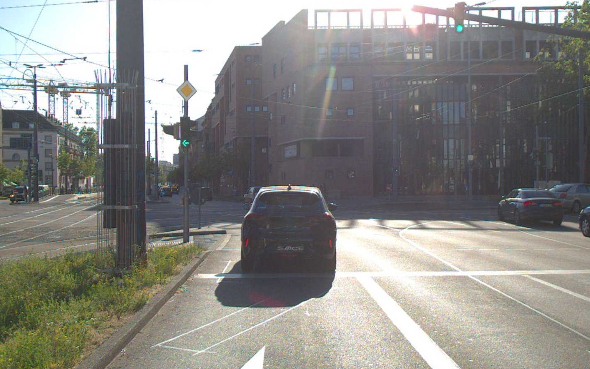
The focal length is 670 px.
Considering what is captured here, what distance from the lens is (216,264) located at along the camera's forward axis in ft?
41.3

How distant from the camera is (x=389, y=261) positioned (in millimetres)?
13207

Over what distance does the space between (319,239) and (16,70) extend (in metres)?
16.1

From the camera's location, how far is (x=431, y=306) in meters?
8.53

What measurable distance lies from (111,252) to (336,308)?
18.1 feet

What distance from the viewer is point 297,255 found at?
1112 cm

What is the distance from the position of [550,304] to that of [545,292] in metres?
0.75

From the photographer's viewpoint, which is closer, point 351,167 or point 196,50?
point 196,50

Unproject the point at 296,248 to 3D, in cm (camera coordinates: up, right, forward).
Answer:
(-102, 3, 1119)

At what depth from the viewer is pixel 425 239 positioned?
18935mm

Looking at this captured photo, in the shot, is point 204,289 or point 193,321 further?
point 204,289

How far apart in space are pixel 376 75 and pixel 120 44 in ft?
215

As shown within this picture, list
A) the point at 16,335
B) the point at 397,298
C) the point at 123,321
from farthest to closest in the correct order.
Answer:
the point at 397,298 → the point at 123,321 → the point at 16,335

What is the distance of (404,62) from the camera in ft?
246

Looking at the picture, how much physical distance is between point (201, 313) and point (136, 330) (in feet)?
4.57

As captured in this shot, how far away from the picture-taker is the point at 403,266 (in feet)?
40.8

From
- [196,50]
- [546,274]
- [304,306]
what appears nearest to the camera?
[304,306]

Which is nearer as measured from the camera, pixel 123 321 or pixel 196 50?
pixel 123 321

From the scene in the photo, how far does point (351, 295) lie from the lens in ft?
30.8

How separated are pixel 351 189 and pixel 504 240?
56179mm

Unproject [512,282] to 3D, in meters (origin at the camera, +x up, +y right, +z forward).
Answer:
(-1.50, 3.49, 10.75)

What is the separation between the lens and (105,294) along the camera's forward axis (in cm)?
855

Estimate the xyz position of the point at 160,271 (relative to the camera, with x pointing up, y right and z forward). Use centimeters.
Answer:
(-129, -208, 1039)
